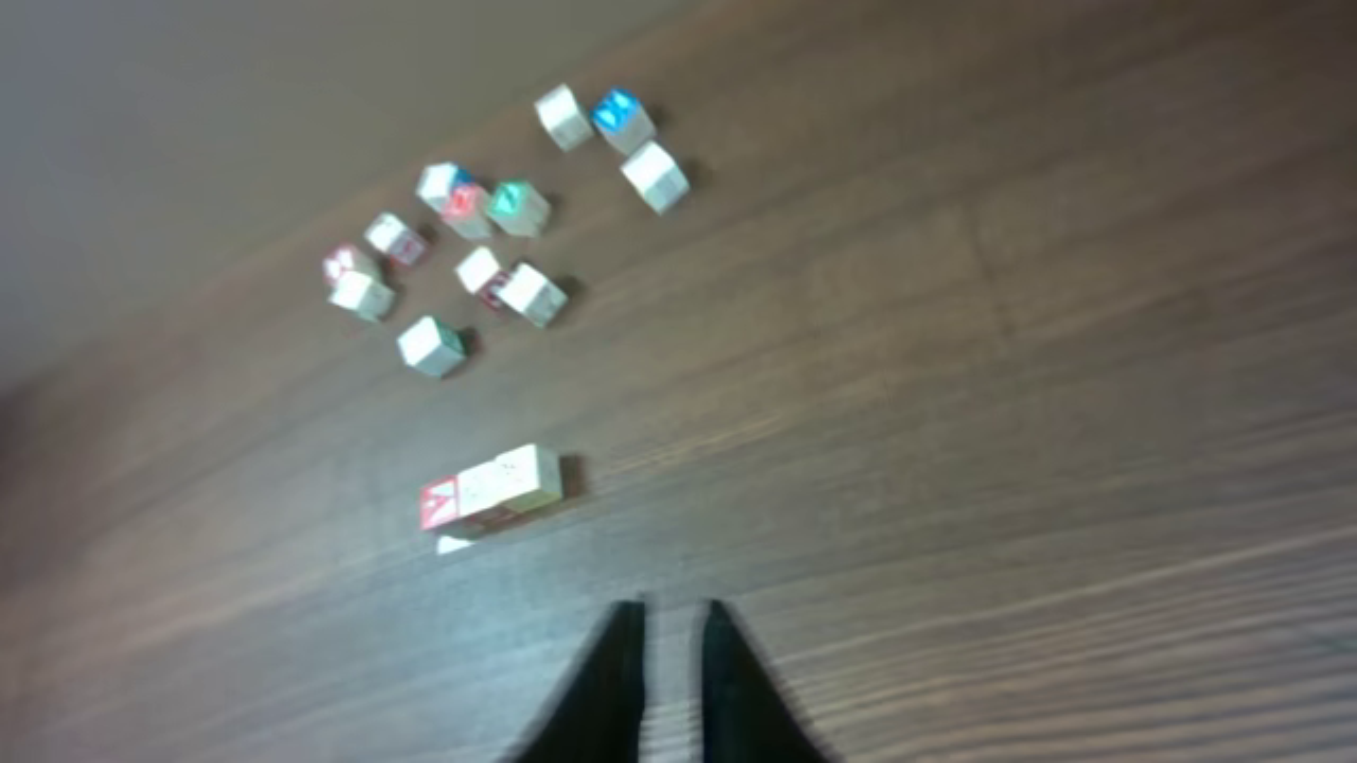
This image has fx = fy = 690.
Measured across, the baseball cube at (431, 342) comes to 1.7 inches.
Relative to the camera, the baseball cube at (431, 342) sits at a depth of 19.8 inches.
